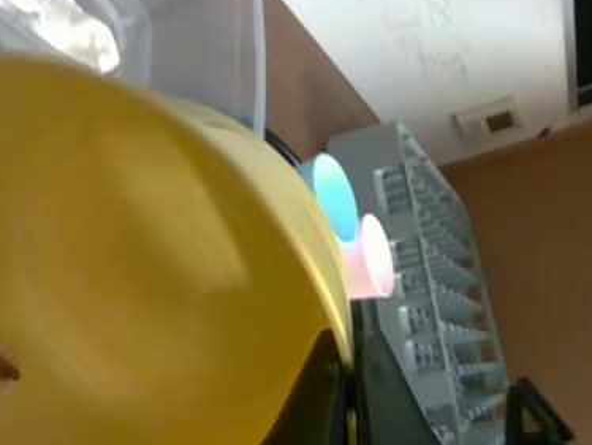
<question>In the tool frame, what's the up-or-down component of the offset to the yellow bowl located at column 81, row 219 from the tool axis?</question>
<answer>up by 0.007m</answer>
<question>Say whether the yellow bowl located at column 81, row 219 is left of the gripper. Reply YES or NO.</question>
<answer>YES</answer>
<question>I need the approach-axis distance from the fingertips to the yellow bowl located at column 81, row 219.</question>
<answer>roughly 0.037m</answer>
